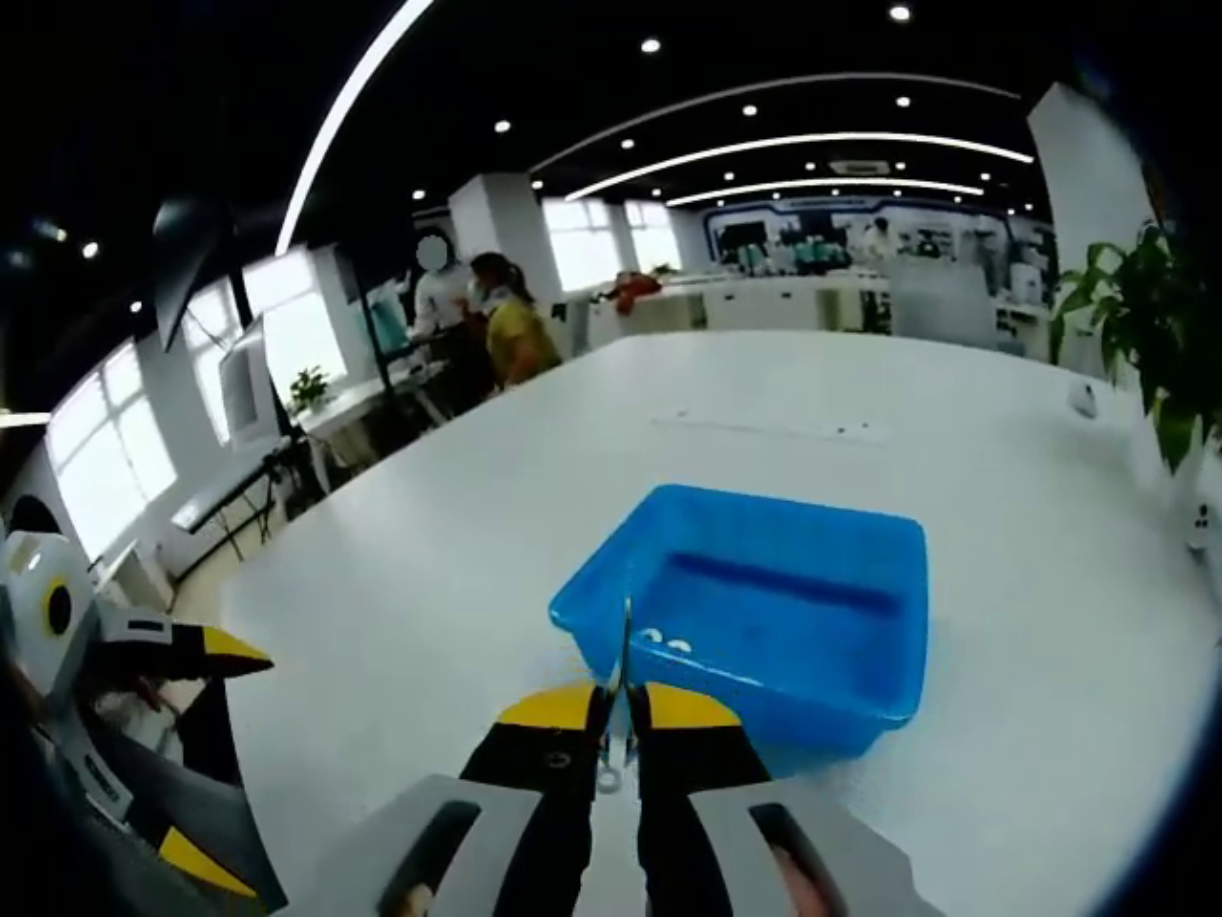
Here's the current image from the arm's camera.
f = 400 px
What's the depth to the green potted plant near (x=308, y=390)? 222.8 cm
